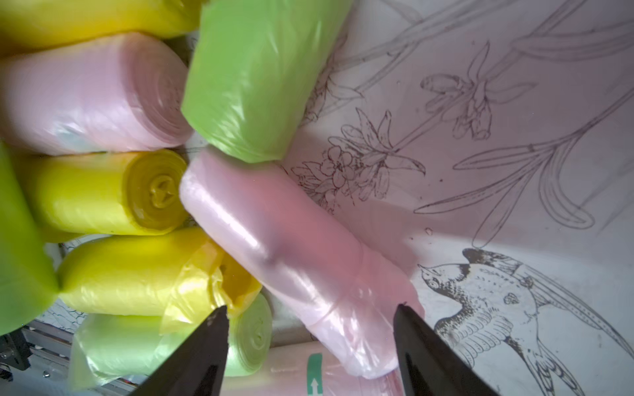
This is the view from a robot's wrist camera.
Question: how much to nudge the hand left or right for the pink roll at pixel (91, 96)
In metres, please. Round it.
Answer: left 0.10 metres

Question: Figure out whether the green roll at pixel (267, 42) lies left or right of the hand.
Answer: left

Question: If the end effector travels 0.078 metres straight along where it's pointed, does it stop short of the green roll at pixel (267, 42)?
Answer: no

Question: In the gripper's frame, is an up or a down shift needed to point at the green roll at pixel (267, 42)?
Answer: up

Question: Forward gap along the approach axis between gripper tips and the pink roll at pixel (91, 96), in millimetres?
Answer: ~44 millimetres

